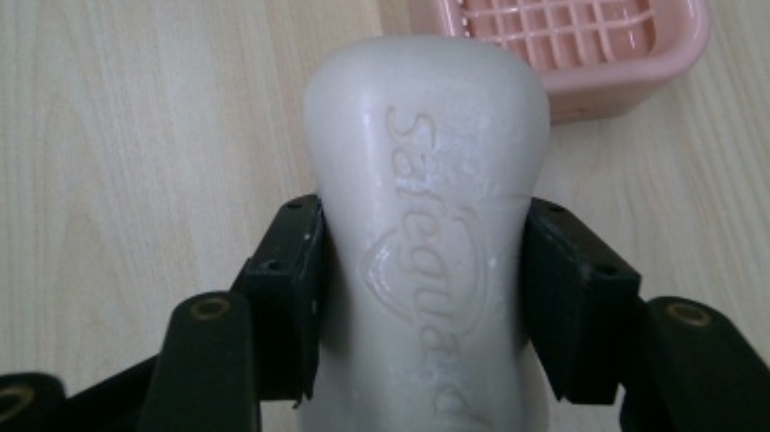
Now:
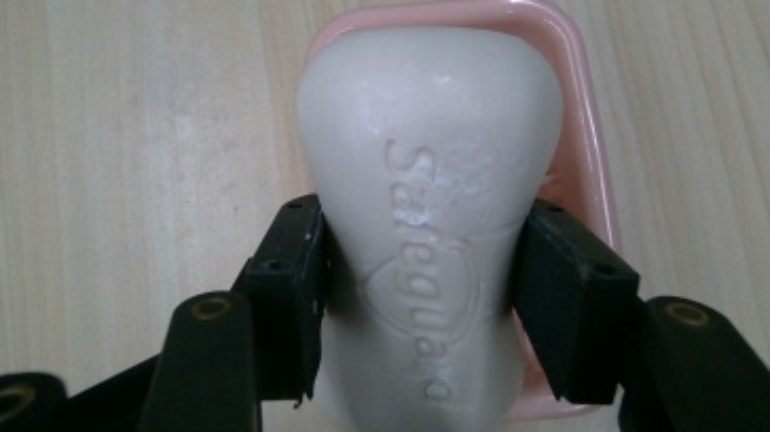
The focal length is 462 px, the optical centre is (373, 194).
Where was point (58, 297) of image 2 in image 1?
[153, 63]
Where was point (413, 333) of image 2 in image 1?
moved
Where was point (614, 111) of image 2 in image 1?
out of view
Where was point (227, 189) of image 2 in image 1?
out of view
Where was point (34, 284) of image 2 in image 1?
[129, 53]
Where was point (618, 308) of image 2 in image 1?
on the gripper
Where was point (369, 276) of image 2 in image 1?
moved
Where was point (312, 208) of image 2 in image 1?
on the gripper
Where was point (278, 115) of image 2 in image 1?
out of view
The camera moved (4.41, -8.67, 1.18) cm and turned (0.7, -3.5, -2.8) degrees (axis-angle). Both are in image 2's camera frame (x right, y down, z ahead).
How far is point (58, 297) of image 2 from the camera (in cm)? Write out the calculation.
Same point in image 1: (153, 63)
Lens distortion: small
With the camera's turn undone = (153, 63) rotated by (-0.7, 3.5, 2.8) degrees = (194, 63)
Disparity in y = 63 - 297 = -234 px
Pixels from centre = 63 - 194 = -131 px
Depth = (focal length · move down - pixels from centre · move ahead) / disparity = (462 · (-8.67) - (-131) · 1.18) / (-234) = (-4005.54 - (-154.58)) / (-234) = -3850.96 / (-234) = 16.5 cm
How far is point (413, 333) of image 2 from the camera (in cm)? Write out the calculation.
Same point in image 1: it moved, so can't triangulate
Estimated depth ≈ 7.4 cm
